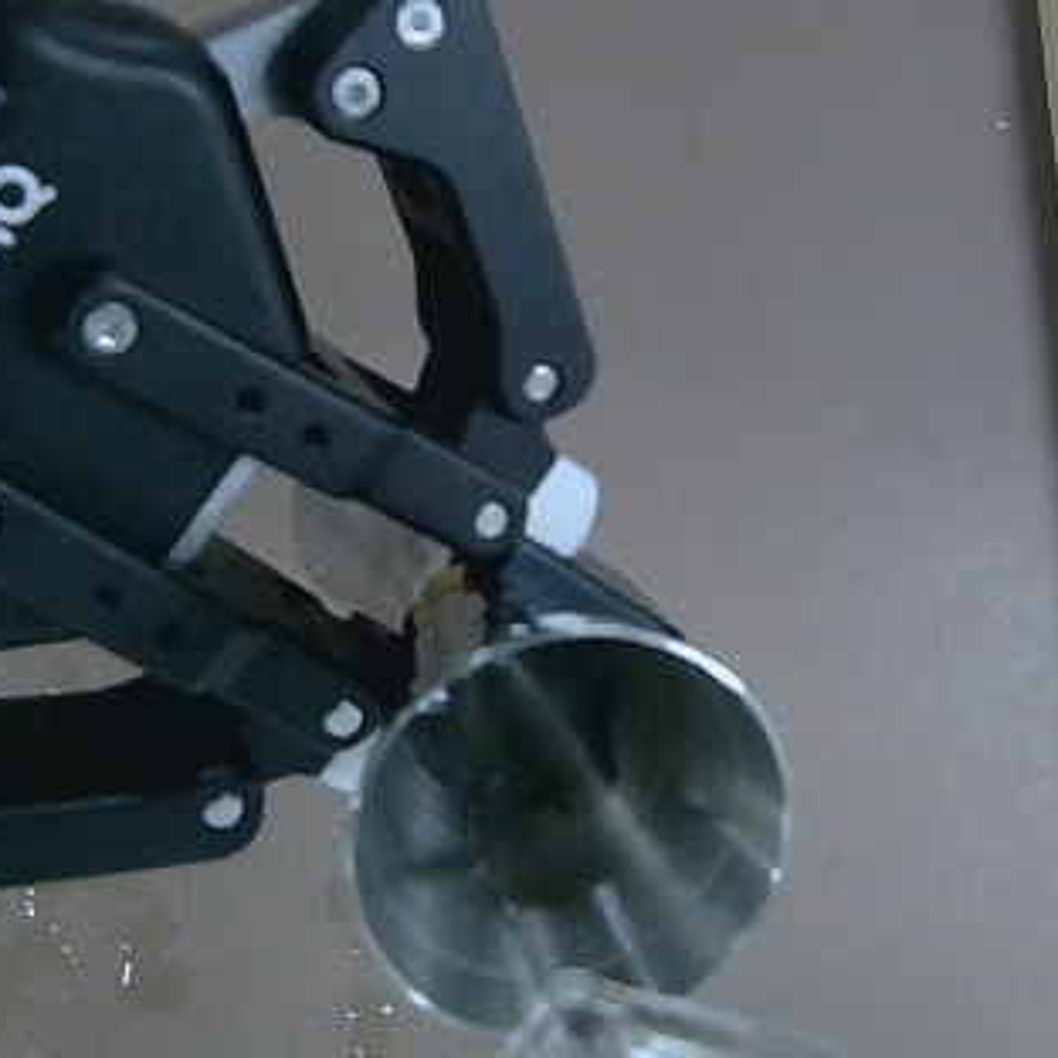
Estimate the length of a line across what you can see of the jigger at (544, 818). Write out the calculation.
Actual size ~ 4.8 cm
Edge pixels: (349, 855), (785, 773)
Apparent size = sqrt((785 - 349)**2 + (855 - 773)**2) = 444 px
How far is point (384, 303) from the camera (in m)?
0.372
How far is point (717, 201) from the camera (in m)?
0.385
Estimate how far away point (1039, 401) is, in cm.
40.1
